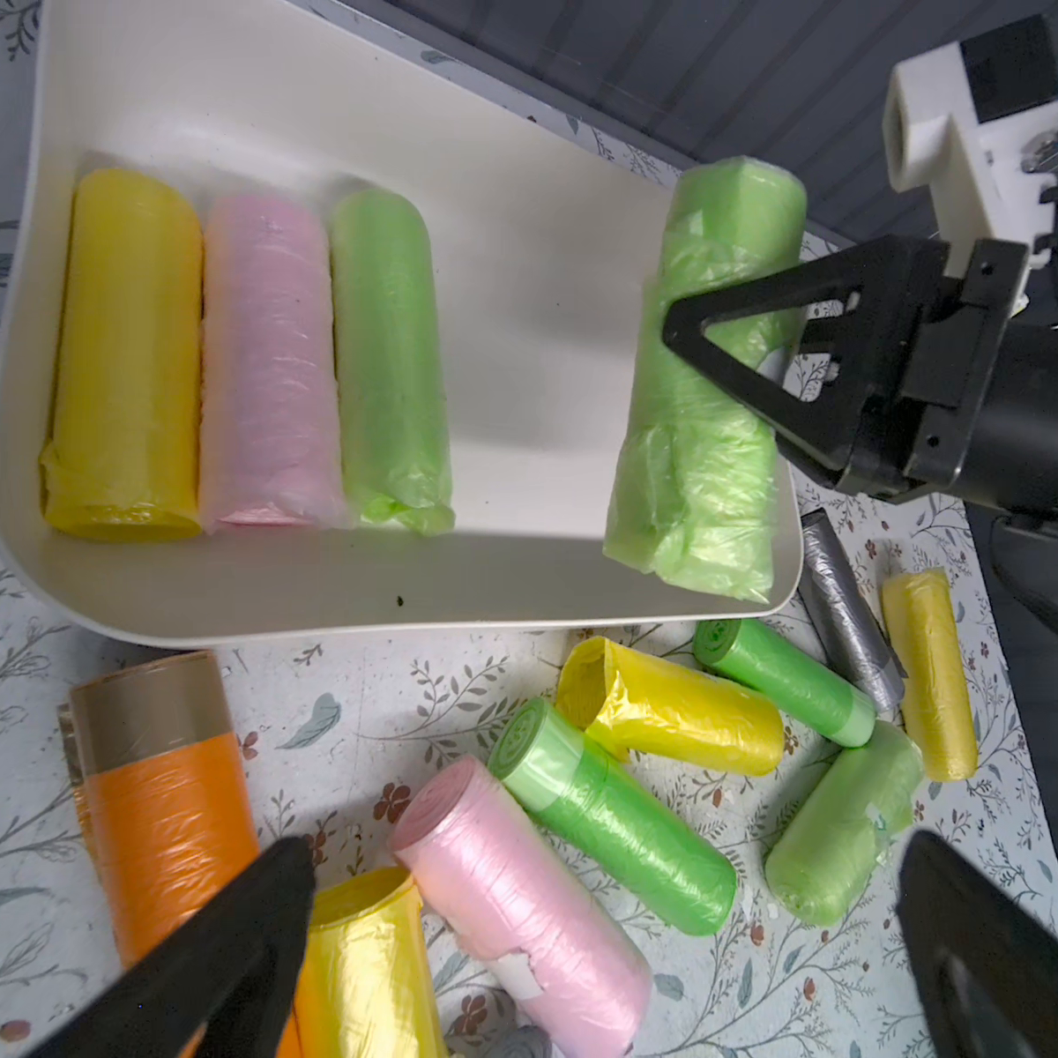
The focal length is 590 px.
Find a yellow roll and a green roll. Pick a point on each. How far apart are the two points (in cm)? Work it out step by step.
Yellow roll: at (117, 460), depth ≈ 20.5 cm
Green roll: at (569, 784), depth ≈ 27.8 cm
Offset in the image plane ≈ 20.3 cm
Depth offset = 27.8 - 20.5 = 7.3 cm
Straight-line distance = √(offset in the image plane² + depth offset²) = √(20.3² + 7.3²) = 21.6 cm
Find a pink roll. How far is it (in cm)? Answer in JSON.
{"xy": [528, 920], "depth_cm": 24.6}
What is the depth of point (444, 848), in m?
0.235
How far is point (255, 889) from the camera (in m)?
0.081
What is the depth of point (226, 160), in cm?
29.0
